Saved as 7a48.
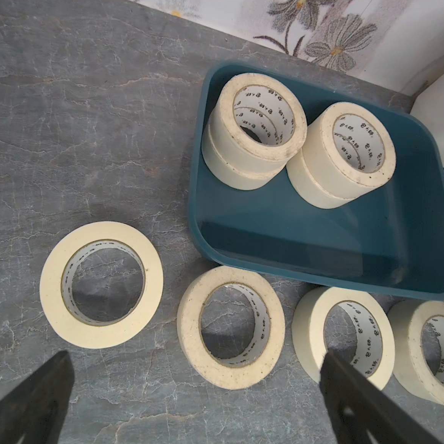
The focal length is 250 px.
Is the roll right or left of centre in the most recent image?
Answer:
left
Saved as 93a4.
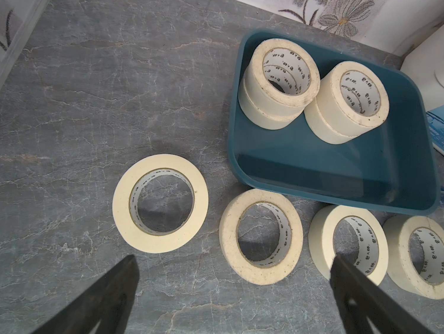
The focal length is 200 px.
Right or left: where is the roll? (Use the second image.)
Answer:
left
